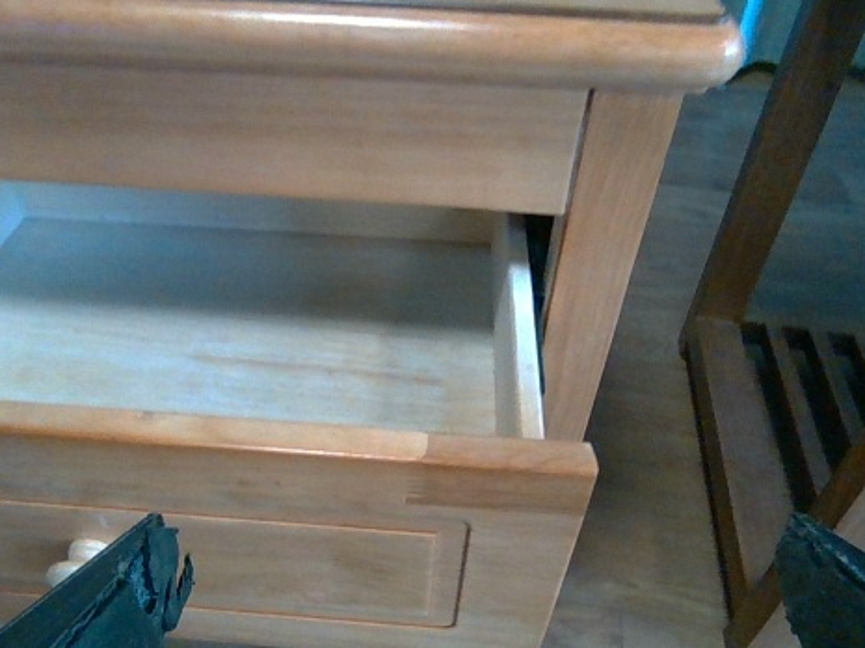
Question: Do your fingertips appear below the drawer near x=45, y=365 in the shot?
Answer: yes

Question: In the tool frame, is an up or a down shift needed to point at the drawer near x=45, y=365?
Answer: down

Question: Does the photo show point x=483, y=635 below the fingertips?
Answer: yes

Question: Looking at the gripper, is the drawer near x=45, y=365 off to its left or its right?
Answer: left

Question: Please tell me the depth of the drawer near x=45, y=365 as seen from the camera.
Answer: 42.8 centimetres

